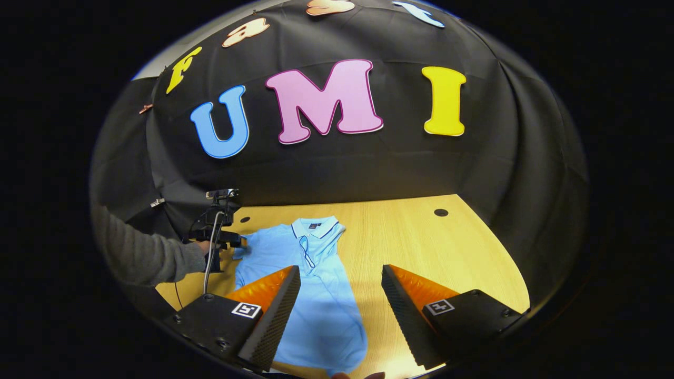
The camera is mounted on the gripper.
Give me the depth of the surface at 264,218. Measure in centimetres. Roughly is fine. 69
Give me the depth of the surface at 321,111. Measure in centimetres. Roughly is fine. 49
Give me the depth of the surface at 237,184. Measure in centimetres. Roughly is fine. 70
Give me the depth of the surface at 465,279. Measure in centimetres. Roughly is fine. 24
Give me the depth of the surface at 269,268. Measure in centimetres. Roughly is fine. 40
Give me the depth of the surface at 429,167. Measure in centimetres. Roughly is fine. 56
